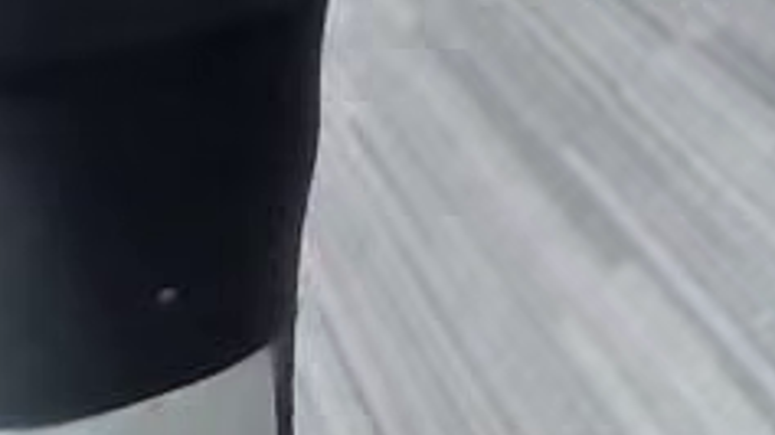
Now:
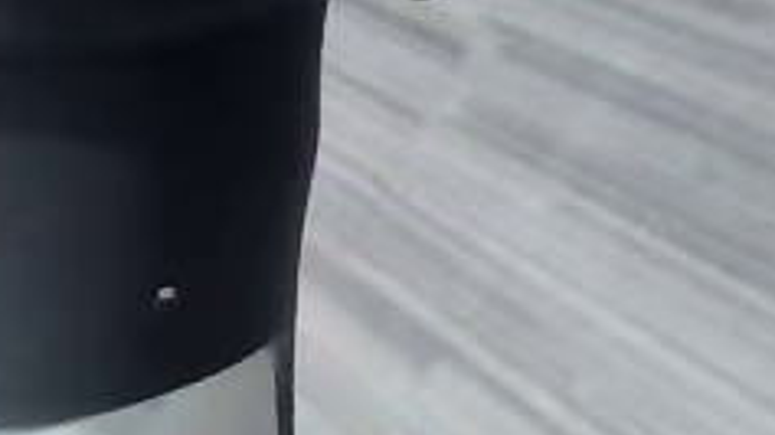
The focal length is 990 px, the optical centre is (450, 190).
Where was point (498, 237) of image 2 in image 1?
[708, 161]
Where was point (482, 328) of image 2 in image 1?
[672, 245]
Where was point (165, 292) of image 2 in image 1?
on the gripper
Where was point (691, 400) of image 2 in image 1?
out of view
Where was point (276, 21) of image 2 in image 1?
on the gripper
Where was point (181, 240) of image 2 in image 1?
on the gripper
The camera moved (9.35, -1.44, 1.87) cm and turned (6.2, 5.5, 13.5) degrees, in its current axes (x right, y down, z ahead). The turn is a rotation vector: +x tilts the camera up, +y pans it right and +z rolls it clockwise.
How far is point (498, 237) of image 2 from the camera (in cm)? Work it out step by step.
In image 1: (708, 161)
Lens distortion: small
Corrected for the turn = (708, 161) rotated by (-6.2, -5.5, -13.5) degrees = (608, 220)
Shift in x = 608 - 498 = 110 px
Pixels from centre = 608 - 450 = 158 px
Depth = (focal length × move right - pixels from centre × move ahead) / shift = (990 × 9.35 - 158 × 1.87) / 110 = (9256.5 - 295.46) / 110 = 8961.04 / 110 = 81.5 cm
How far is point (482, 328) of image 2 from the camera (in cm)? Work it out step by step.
In image 1: (672, 245)
Lens distortion: small
Corrected for the turn = (672, 245) rotated by (-6.2, -5.5, -13.5) degrees = (595, 309)
Shift in x = 595 - 482 = 113 px
Pixels from centre = 595 - 450 = 145 px
Depth = (focal length × move right - pixels from centre × move ahead) / shift = (990 × 9.35 - 145 × 1.87) / 113 = (9256.5 - 271.15) / 113 = 8985.35 / 113 = 79.5 cm
